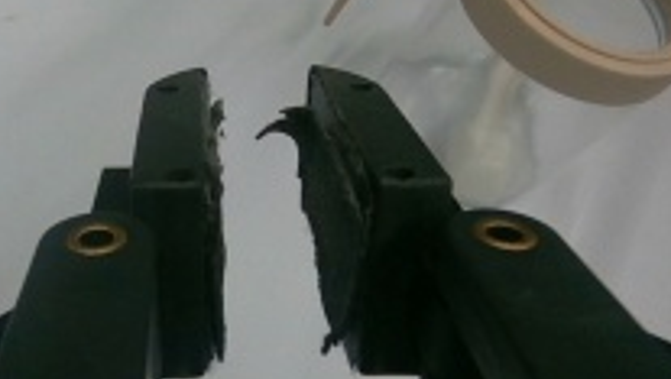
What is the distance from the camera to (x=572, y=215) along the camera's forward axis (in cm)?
31.6

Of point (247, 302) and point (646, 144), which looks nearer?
point (247, 302)

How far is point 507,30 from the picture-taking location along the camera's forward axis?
22.3 centimetres

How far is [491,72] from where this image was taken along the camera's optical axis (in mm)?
288

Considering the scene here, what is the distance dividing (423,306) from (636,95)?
6.69 inches

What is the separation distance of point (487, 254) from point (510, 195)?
239 millimetres

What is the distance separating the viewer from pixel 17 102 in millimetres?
246

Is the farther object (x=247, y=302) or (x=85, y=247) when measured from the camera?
(x=247, y=302)

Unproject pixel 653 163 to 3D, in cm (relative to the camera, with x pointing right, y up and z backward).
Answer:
(14.1, 1.3, -34.8)

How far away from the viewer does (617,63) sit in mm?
222

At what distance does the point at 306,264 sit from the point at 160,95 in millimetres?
164

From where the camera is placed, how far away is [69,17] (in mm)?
272

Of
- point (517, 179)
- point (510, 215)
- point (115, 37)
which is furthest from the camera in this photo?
point (517, 179)

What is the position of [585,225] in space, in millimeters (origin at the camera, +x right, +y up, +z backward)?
(101, -14, -316)

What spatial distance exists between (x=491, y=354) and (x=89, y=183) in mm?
202

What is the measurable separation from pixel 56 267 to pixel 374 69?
0.851ft

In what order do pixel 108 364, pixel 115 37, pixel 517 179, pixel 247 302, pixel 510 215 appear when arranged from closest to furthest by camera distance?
1. pixel 108 364
2. pixel 510 215
3. pixel 247 302
4. pixel 115 37
5. pixel 517 179

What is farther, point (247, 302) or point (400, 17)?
point (400, 17)

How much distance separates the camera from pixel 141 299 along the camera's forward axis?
0.07m

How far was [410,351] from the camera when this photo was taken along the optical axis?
9.0 centimetres

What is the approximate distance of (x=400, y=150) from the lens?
0.09 metres

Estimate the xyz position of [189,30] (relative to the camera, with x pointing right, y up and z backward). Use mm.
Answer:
(-62, 68, -291)
